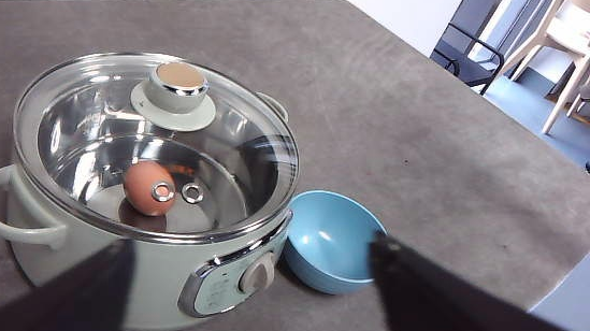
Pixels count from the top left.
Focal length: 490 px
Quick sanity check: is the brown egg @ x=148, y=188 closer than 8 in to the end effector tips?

No.

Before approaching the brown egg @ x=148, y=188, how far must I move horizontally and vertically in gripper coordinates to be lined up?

Left 3.9 in; down 4.8 in.

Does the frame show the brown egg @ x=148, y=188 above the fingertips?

Yes.

